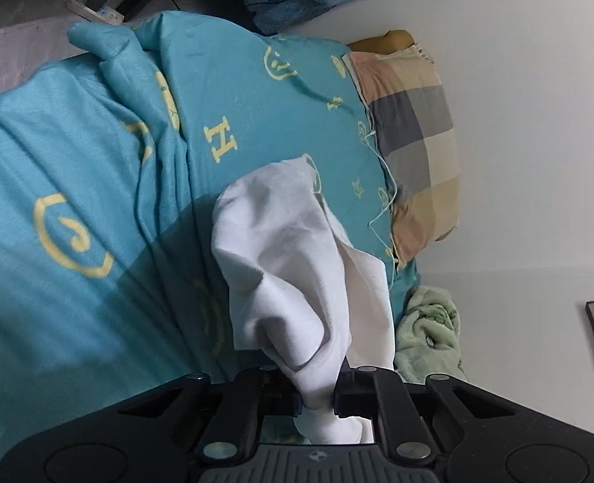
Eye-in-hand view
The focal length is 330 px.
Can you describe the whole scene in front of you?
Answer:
My black gripper is holding a piece of white fabric over a bed covered with a teal sheet that has yellow letters and swirl designs. A checked pillow lies by a pale wall with a thin white cord beside it. A pale green folded or bunched cloth sits further along the wall.
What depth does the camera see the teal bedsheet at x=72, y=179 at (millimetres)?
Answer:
197 mm
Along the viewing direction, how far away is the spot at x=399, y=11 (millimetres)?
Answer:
982 mm
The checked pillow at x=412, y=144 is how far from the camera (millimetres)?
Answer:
982 mm
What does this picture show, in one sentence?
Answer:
It shows my black gripper grasping a white cloth above a teal-covered bed with a checked pillow next to the wall.
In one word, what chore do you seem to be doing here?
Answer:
Laundry
